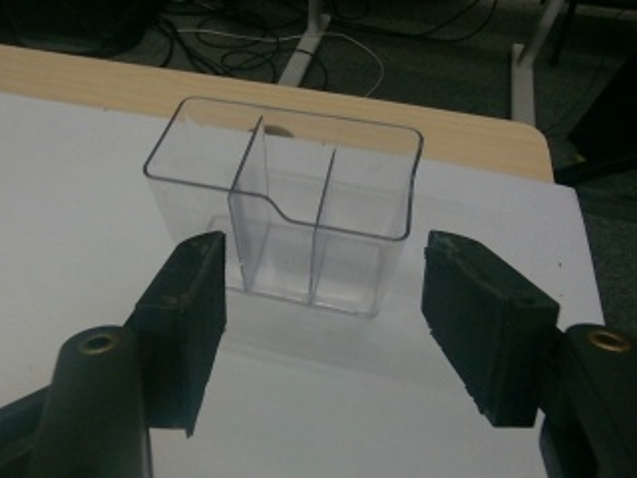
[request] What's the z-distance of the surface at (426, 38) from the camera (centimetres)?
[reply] about 164.9 cm
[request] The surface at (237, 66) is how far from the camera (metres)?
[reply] about 1.505 m
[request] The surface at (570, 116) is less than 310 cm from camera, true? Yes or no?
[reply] yes
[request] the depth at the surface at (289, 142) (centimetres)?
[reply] about 24.4 cm
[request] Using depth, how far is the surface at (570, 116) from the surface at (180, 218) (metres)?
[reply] about 1.521 m
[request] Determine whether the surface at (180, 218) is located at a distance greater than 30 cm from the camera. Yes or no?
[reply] no
